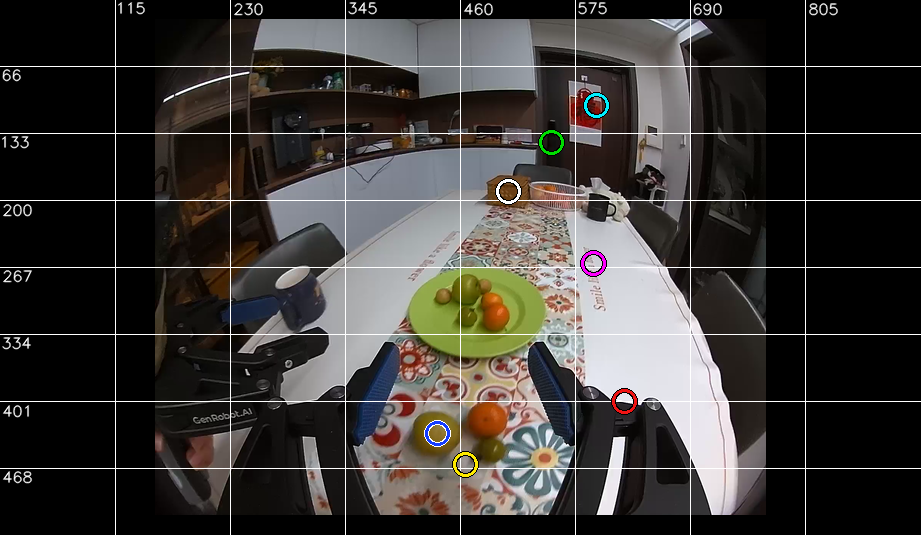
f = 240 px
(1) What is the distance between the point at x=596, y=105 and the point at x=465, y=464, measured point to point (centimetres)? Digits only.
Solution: 262.9
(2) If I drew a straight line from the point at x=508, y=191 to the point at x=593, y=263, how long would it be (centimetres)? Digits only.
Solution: 49.5
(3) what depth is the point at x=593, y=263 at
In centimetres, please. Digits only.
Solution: 51.4
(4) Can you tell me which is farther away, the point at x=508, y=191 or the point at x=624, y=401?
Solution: point at x=508, y=191
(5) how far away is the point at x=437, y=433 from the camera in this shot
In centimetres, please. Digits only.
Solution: 18.2
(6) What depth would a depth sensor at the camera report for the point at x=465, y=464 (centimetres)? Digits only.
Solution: 18.9
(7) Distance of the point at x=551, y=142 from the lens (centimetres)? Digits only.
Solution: 189.2
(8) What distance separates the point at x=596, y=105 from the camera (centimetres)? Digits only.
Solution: 151.1
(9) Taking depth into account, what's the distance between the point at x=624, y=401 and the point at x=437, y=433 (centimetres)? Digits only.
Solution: 23.6
